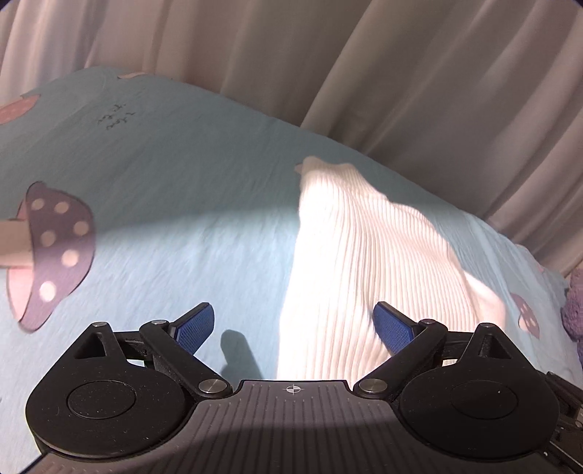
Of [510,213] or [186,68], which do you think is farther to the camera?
[510,213]

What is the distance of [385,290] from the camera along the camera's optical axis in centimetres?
16.7

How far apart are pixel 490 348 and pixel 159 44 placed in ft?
2.073

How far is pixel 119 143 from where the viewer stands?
256mm

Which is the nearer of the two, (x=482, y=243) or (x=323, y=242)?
(x=323, y=242)

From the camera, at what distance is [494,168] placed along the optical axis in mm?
465

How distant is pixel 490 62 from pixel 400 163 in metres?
0.305

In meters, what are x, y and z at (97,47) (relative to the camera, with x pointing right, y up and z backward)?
(-0.443, 0.441, -0.379)

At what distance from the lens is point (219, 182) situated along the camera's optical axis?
26.8 cm

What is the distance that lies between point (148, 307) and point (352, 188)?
221mm

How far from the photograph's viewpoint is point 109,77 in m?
0.371

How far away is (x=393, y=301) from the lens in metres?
0.161

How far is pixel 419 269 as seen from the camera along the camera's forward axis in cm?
19.5

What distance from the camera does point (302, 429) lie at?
4.7cm

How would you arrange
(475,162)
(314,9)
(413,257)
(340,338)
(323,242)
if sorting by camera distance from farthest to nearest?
(475,162) > (314,9) > (413,257) > (323,242) > (340,338)

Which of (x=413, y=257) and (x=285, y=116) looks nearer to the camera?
(x=413, y=257)

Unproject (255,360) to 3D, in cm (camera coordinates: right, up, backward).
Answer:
(-2.3, -7.6, -16.1)

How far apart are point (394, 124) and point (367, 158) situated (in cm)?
11.3

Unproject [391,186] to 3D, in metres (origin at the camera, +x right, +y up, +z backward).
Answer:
(0.158, 0.085, -0.402)

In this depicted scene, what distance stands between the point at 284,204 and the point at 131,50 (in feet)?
1.651

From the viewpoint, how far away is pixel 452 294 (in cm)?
18.7

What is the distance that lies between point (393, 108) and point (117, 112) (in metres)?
0.475

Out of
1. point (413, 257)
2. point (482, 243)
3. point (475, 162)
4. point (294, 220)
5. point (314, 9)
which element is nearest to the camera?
point (413, 257)
